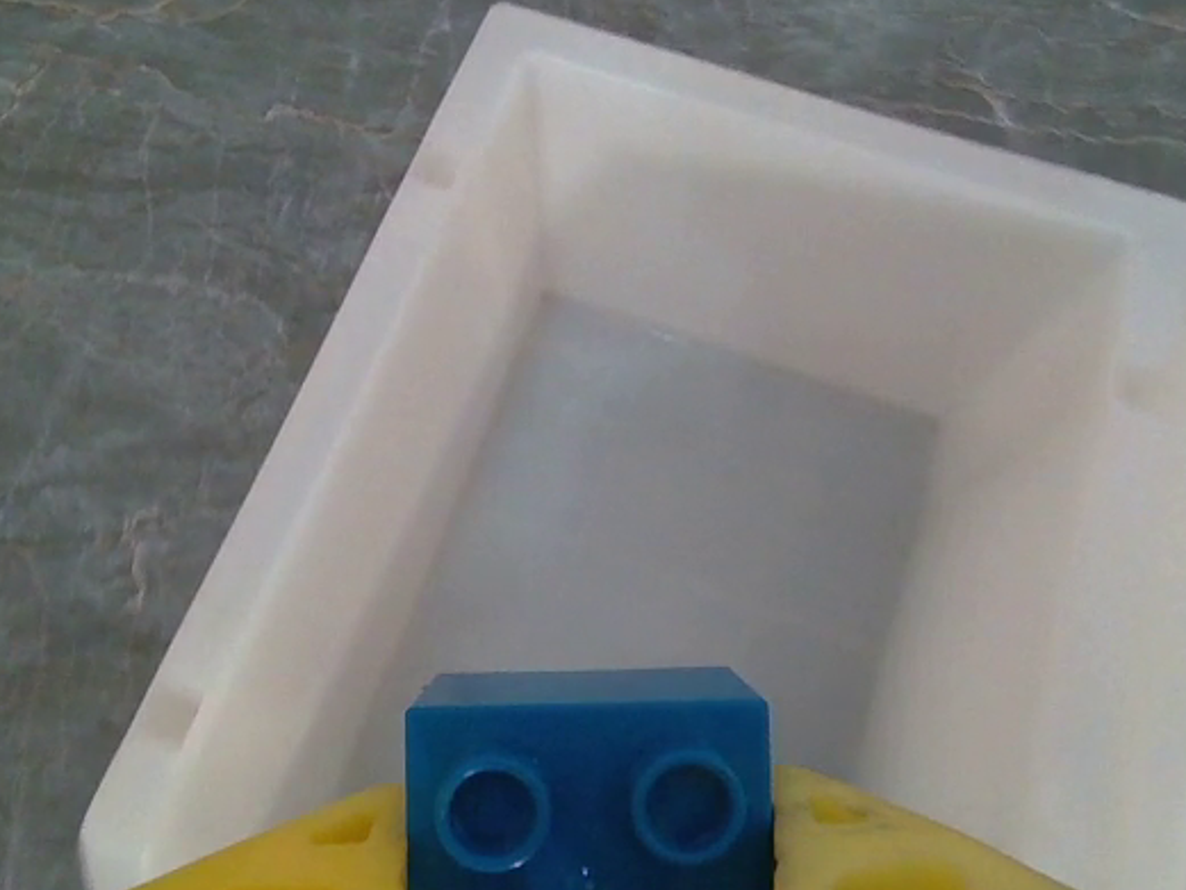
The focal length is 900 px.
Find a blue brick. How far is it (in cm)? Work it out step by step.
Pixel: (593, 809)
Edge pixels: (407, 859), (769, 852)
Size in the image = √((769 − 407)² + (859 − 852)²) = 362 px
True size ≈ 3.1 cm
Distance from the camera = focal length × true size ÷ size in the image = 900 × 3.1 ÷ 362 = 7.7 cm
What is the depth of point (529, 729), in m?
0.077
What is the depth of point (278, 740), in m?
0.139
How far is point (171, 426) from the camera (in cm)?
21.0
